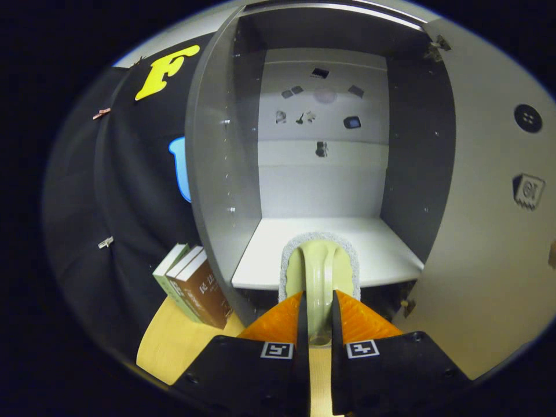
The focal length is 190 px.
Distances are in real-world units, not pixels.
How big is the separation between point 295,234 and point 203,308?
0.33 meters

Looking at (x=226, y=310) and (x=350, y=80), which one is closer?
(x=350, y=80)

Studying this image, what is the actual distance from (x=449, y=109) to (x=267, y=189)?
46.5cm

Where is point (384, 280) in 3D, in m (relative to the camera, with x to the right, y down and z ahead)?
(0.168, 0.137, 0.253)

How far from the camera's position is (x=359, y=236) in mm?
390

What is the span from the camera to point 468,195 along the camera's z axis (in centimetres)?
15.5

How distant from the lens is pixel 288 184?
49.3 cm

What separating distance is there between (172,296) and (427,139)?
72.4 cm

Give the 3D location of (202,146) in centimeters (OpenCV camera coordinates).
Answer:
(-10.0, -9.0, 22.0)

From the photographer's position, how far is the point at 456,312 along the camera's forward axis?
5.43 inches

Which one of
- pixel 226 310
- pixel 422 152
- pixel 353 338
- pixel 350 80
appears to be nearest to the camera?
pixel 353 338

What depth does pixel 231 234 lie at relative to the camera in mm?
315

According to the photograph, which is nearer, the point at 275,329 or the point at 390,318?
the point at 275,329

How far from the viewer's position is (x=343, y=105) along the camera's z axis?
1.326 ft

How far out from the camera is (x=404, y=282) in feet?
1.00

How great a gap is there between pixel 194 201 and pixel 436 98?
431mm

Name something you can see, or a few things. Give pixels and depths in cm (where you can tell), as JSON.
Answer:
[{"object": "light wood table", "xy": [167, 341]}, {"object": "brush", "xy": [319, 267], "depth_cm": 14.0}, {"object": "cabinet shelf", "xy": [379, 255], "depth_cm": 31.3}]

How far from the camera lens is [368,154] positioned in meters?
0.43
